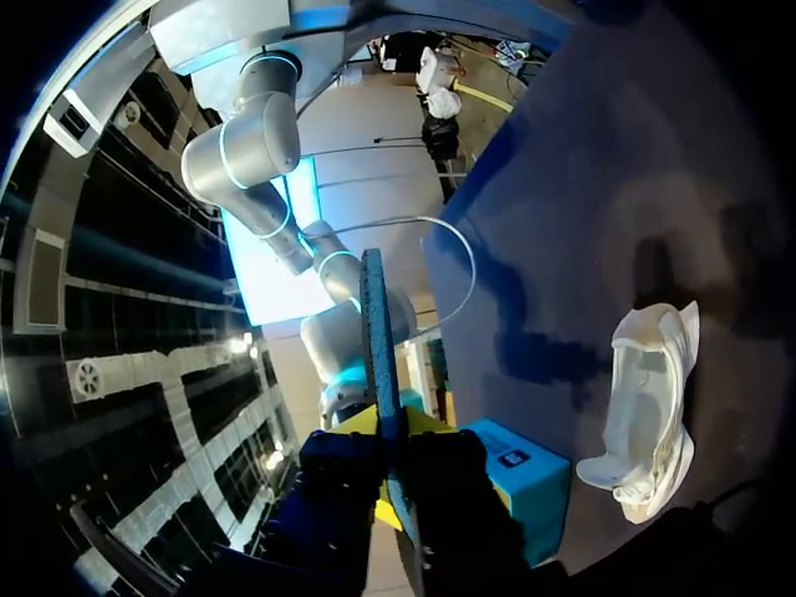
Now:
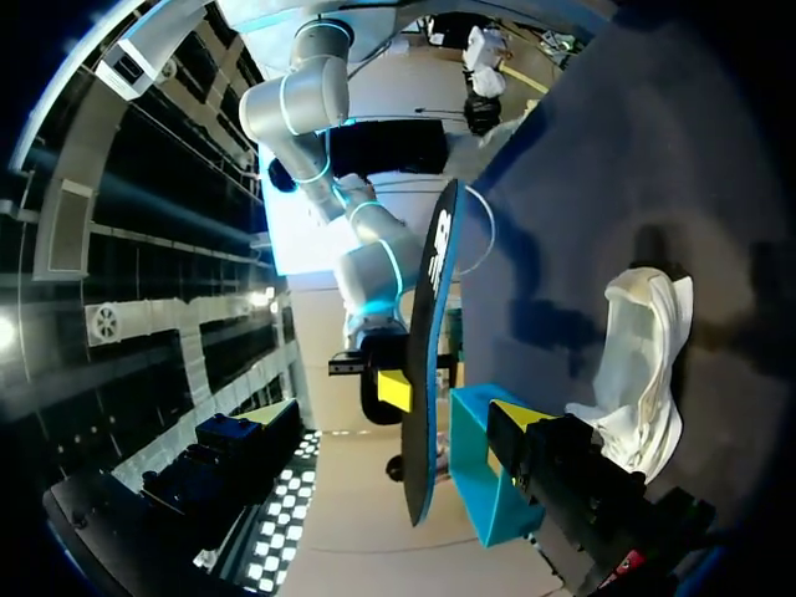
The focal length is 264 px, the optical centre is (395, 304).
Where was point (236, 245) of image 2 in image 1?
[210, 293]
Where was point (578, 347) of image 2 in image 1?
[581, 381]
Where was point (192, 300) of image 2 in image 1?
[171, 351]
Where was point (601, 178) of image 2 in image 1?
[587, 197]
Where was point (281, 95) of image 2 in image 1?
[221, 145]
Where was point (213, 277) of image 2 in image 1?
[189, 327]
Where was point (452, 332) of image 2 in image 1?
[435, 363]
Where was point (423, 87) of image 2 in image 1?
[379, 115]
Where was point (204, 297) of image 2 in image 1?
[183, 348]
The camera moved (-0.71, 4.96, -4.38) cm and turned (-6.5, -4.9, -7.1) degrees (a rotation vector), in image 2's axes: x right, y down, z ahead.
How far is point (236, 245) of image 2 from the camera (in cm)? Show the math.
Match in image 1: (210, 293)
Lens distortion: too large to triangulate
Depth by eye ≈ 594.6 cm
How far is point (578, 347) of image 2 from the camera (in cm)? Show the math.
Match in image 1: (581, 381)
Lens distortion: too large to triangulate
Depth by eye ≈ 37.0 cm
